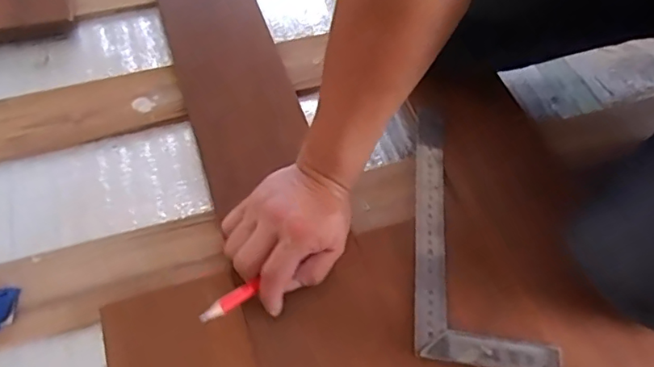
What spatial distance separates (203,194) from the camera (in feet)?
1.83

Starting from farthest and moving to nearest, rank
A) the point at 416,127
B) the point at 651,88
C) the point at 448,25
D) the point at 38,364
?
1. the point at 651,88
2. the point at 416,127
3. the point at 38,364
4. the point at 448,25

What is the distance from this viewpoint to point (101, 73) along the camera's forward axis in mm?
627

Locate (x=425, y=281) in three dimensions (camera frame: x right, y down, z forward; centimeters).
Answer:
(9.0, 9.0, 50.4)

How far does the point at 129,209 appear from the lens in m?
0.54

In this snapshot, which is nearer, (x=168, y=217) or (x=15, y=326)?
(x=15, y=326)

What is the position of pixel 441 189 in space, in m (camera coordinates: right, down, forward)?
(0.117, 0.005, 0.564)

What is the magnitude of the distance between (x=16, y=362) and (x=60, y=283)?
0.07 metres

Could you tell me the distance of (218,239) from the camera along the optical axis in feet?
1.71

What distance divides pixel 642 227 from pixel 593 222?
0.03m

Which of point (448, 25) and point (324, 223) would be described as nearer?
point (448, 25)

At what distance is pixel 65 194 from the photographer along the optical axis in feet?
1.76

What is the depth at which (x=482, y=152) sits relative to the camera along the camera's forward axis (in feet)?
2.10

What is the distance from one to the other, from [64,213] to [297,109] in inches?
11.25

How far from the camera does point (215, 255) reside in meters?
0.51

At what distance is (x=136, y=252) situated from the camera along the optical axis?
50.7cm

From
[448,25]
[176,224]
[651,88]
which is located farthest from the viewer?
[651,88]

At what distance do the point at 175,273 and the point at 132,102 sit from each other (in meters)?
0.23

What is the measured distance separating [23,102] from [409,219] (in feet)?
1.50

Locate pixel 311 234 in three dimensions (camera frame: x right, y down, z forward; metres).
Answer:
(-0.015, 0.044, 0.458)

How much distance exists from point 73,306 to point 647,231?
497 millimetres

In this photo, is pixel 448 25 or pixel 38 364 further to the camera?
pixel 38 364

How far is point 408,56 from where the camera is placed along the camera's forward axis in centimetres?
39.8
